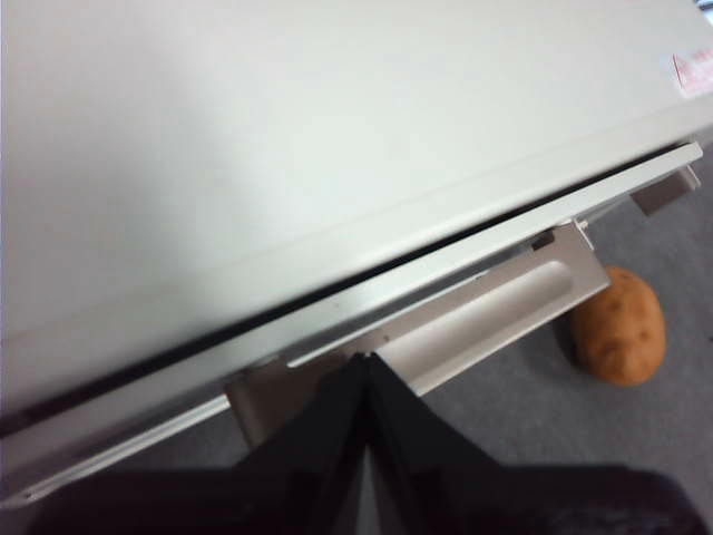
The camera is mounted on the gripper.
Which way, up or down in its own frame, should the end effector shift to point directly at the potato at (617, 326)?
down
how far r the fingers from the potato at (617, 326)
29.1 centimetres
